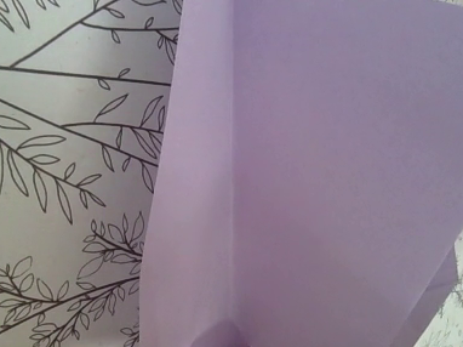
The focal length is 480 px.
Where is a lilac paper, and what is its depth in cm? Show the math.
Position in the image: (307, 172)
Edges: (155, 188), (458, 236)
Apparent span = sqrt((458 - 155)^2 + (236 - 188)^2) = 307 px
Actual span ≈ 6.5 cm
Depth = focal length * actual span / apparent span = 480 * 6.5 / 307 = 10.2 cm
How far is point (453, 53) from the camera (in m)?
0.086
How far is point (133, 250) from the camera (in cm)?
11.0
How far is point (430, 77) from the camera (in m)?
0.089
